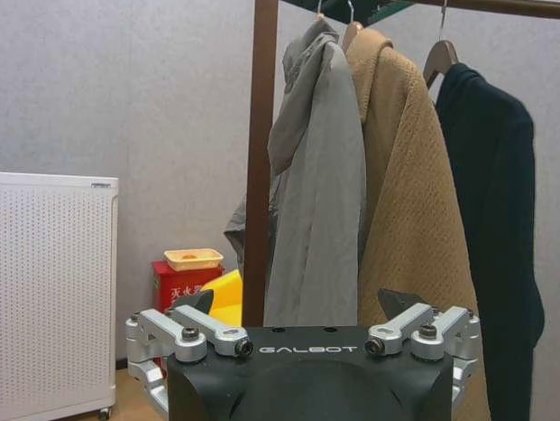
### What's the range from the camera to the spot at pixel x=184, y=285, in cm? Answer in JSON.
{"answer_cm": 189.0}

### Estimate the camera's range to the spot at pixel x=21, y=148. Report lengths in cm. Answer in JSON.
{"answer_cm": 164.1}

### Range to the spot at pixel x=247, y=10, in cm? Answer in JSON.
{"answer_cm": 204.2}

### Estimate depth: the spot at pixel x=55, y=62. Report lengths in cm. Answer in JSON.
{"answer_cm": 166.5}

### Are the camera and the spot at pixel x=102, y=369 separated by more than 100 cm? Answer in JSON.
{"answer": true}

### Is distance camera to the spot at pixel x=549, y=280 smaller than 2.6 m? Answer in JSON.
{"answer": true}

